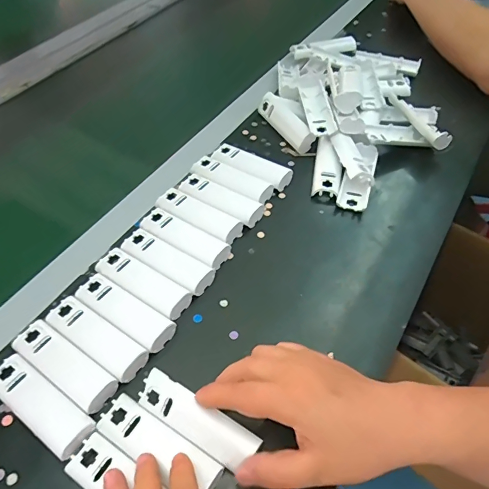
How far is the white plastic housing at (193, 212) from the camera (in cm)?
46.2
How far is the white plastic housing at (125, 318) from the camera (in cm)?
38.8
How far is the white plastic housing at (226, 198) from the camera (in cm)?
47.6
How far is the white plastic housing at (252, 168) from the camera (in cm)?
50.8
